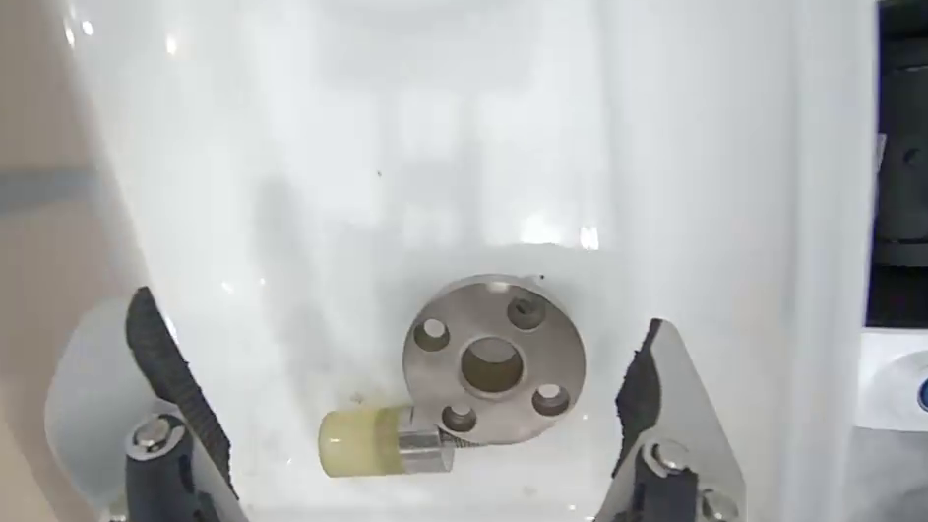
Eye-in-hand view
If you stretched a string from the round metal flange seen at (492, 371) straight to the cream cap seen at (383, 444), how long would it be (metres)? Around 0.051 metres.
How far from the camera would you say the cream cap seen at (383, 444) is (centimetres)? The camera is 17.0 centimetres from the cream cap seen at (383, 444).
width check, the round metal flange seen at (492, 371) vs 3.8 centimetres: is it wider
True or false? true
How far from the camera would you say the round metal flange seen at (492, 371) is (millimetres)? 149 millimetres.
